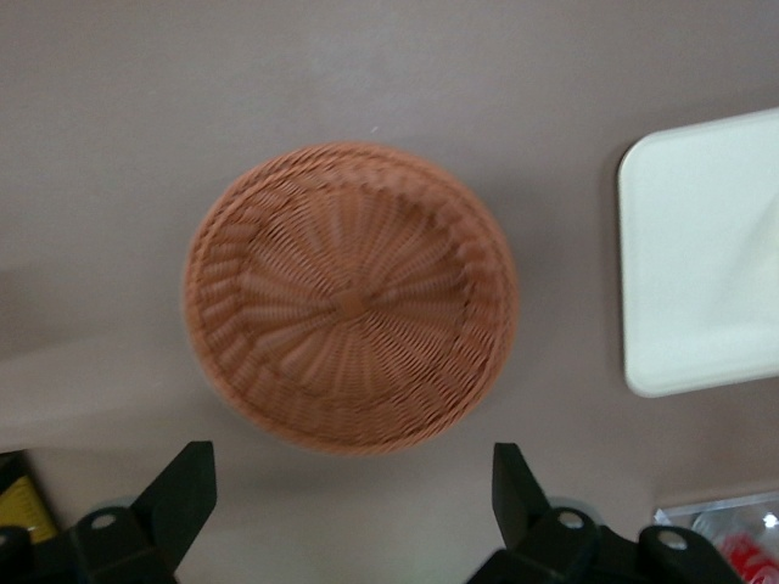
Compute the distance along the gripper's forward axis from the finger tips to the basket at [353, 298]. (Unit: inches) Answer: 11.7 inches
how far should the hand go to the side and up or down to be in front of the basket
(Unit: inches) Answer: left by 0.9 inches, then up by 0.1 inches
